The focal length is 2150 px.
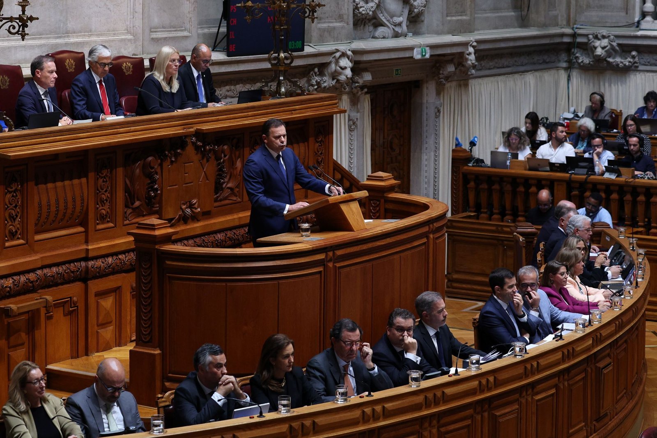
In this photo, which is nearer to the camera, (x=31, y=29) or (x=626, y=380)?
(x=626, y=380)

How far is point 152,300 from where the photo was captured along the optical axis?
444 inches

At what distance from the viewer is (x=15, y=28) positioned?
16250 mm

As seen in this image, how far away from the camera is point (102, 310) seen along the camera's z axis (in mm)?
12633

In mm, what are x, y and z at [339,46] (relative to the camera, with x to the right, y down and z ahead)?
(117, -1855, 23047)

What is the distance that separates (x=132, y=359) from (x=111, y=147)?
1639mm

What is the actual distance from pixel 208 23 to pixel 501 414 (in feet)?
33.7

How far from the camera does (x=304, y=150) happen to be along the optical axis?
15.6 metres

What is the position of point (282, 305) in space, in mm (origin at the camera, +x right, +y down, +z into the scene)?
(-247, 463, 11492)

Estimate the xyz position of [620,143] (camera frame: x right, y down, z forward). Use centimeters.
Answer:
(317, -82, 2337)

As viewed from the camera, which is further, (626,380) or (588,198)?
(588,198)

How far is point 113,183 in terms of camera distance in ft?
41.6

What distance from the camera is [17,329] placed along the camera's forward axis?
11.5 metres

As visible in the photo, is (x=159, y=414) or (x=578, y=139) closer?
(x=159, y=414)

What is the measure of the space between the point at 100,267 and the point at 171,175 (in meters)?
1.14

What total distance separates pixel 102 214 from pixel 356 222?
58.7 inches

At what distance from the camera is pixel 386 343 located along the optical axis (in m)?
11.5

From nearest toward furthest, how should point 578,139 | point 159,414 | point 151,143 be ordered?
point 159,414, point 151,143, point 578,139

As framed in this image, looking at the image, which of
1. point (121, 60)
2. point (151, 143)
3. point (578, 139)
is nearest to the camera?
point (151, 143)

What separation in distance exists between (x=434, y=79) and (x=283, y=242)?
14.7 metres

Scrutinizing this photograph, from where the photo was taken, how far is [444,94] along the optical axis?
27.1 m

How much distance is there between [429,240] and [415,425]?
343 cm

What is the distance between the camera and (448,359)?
40.6 feet
